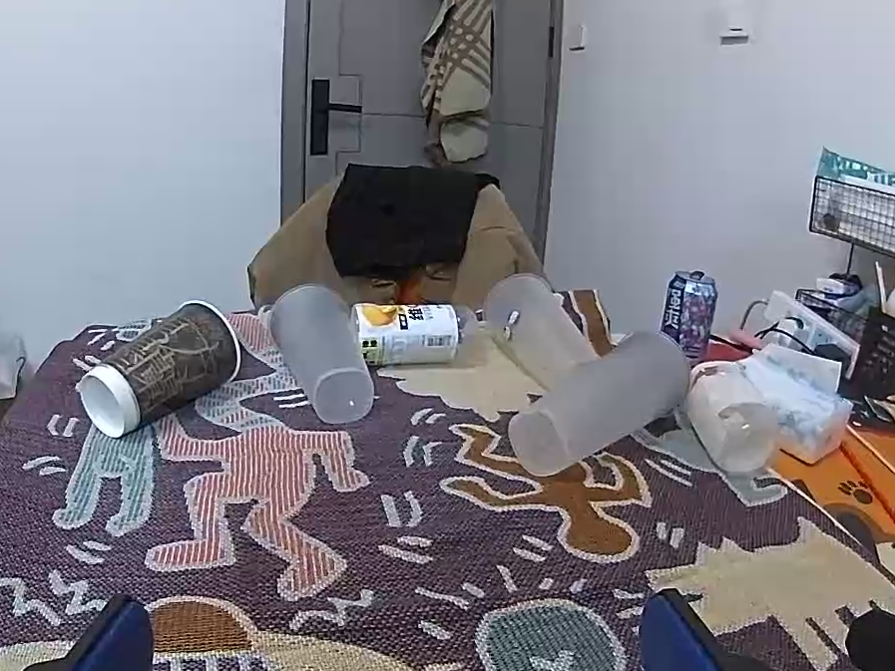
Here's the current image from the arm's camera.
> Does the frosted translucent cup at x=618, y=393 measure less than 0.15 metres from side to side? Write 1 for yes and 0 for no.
1
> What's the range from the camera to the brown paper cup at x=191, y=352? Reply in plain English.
Roughly 0.518 metres.
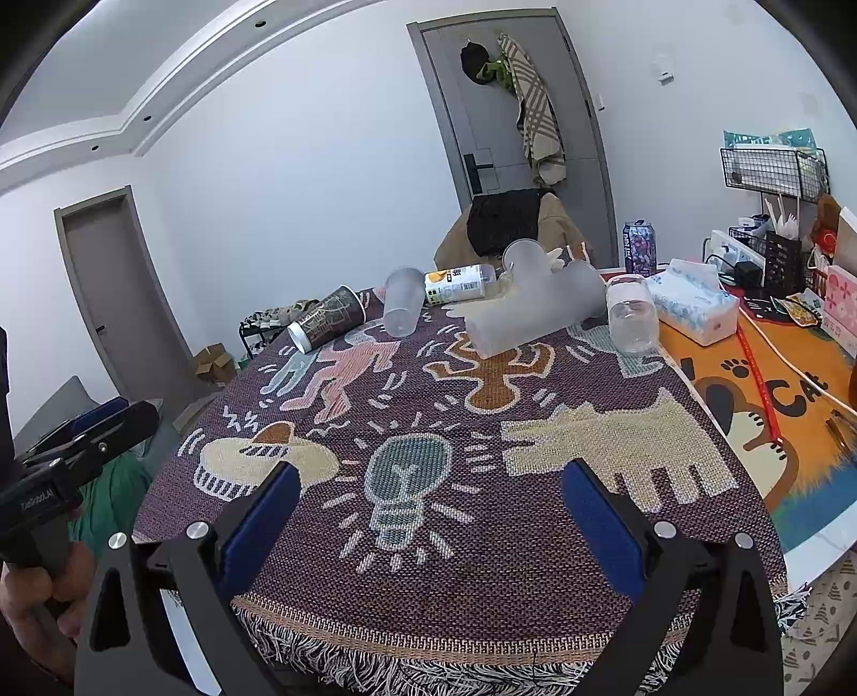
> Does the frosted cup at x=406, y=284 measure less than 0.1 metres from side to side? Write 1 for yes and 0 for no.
1
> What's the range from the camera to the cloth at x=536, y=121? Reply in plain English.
Roughly 1.260 metres.
